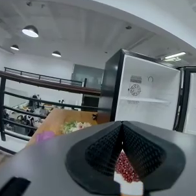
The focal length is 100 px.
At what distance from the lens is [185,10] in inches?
43.79

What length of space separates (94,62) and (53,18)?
3079mm

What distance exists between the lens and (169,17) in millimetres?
1116

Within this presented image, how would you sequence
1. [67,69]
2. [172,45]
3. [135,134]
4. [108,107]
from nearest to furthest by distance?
[135,134]
[108,107]
[172,45]
[67,69]

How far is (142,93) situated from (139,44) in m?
3.798

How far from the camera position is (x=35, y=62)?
16.859ft

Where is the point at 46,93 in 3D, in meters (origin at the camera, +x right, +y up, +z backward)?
(-3.118, 0.157, -5.922)

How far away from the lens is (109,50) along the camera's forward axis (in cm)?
455.4

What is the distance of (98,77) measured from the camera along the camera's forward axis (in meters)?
5.860

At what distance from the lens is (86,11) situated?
85.91 inches

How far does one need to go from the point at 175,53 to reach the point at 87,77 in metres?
4.950

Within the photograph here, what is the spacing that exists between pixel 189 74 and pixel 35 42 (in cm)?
594.8

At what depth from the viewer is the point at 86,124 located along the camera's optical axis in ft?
1.760

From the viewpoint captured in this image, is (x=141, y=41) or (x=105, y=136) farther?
(x=141, y=41)

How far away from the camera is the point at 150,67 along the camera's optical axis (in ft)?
1.520

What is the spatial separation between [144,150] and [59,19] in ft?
13.030

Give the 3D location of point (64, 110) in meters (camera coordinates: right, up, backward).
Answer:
(-0.320, -0.126, -0.977)

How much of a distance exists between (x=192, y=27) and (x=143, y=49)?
8.519 feet

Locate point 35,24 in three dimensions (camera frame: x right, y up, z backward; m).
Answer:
(-2.610, 2.608, -2.997)

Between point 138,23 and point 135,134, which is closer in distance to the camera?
point 135,134

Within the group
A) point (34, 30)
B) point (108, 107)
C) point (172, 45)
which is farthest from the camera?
point (172, 45)

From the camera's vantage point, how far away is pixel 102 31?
3047 mm

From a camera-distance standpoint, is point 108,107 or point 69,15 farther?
point 69,15
